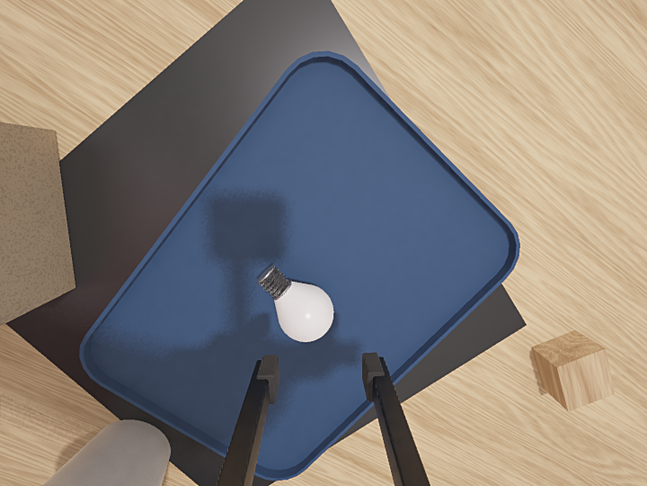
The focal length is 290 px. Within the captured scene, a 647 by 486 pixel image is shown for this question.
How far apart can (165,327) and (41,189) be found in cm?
11.7

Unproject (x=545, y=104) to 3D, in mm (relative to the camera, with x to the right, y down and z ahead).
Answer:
(149, -93, 192)

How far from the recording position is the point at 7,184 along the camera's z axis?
0.507 feet

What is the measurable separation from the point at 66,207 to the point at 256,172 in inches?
5.16

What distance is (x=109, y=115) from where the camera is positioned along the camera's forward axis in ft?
0.594

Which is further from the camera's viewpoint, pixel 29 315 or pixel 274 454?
pixel 274 454

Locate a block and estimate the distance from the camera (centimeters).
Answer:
[573, 370], 21.6 centimeters

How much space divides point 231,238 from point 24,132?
0.126m

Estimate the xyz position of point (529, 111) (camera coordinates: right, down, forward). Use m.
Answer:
(0.139, -0.089, 0.192)

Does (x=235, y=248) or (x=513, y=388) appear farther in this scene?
(x=513, y=388)

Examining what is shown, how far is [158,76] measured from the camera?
0.176 m

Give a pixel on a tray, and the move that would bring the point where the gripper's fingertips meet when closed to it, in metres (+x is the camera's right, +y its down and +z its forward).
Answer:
(323, 225), offset (0.001, -0.071, 0.066)

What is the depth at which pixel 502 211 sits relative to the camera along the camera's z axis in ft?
0.685

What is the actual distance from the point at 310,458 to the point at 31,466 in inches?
9.49

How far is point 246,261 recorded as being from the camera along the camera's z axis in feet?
0.674

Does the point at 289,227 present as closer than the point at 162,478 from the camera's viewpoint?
Yes

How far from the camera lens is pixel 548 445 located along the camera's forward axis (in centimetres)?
26.8

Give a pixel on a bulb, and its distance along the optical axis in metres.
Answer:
(298,306), 0.180 metres

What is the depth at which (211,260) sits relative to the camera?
0.669ft

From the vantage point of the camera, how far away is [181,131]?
18.5 cm
